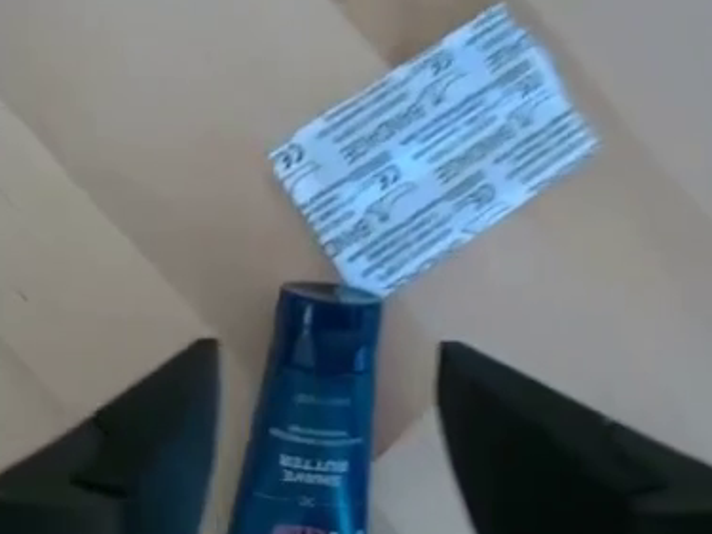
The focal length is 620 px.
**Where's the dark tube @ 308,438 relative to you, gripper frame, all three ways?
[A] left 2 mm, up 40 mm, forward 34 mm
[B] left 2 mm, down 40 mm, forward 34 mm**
B

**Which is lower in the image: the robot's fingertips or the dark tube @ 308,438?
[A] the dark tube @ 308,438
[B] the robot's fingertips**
A

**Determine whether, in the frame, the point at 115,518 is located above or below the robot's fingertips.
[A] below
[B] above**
A

